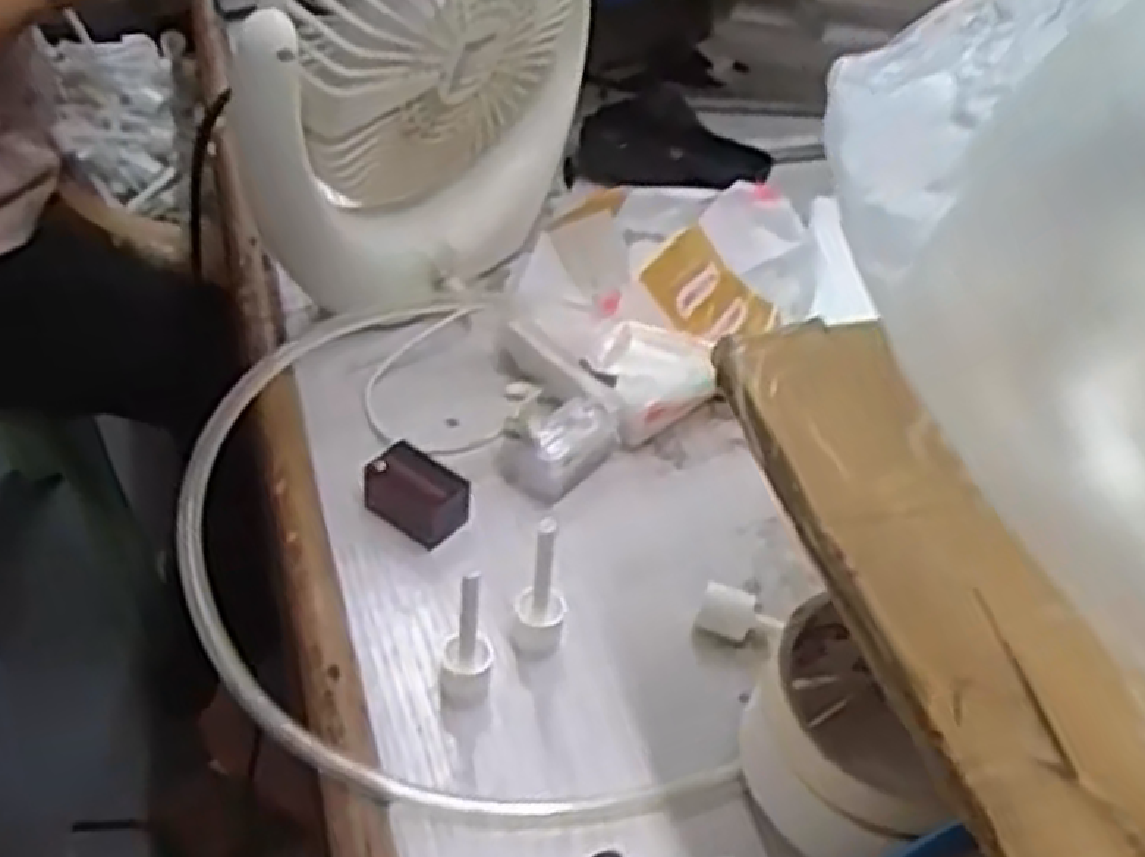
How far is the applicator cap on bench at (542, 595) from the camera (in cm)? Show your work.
Opposite edges: (554, 519), (523, 658)
Actual size: about 5.2 cm
Apparent size = sqrt((554 - 523)^2 + (658 - 519)^2) = 142 px
Focal length: about 1180 px
Distance = focal length * actual size / apparent size = 1180 * 5.2 / 142 = 43.2 cm
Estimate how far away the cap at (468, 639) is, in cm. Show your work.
Opposite edges: (478, 573), (451, 706)
Actual size: about 4.8 cm
Apparent size = sqrt((478 - 451)^2 + (706 - 573)^2) = 136 px
Distance = focal length * actual size / apparent size = 1180 * 4.8 / 136 = 41.6 cm
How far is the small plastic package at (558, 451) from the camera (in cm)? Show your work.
Opposite edges: (510, 484), (601, 405)
Actual size: about 5.2 cm
Apparent size = sqrt((601 - 510)^2 + (484 - 405)^2) = 121 px
Distance = focal length * actual size / apparent size = 1180 * 5.2 / 121 = 50.7 cm
